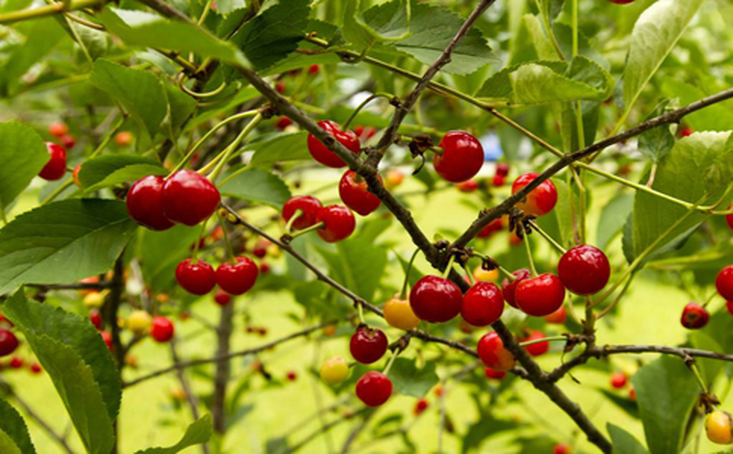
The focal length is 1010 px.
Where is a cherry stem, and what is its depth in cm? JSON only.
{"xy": [208, 136], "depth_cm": 37.0}
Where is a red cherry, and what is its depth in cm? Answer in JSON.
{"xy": [190, 197], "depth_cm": 33.4}
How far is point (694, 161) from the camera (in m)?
0.381
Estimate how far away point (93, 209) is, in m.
0.391
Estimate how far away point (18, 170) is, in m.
0.418
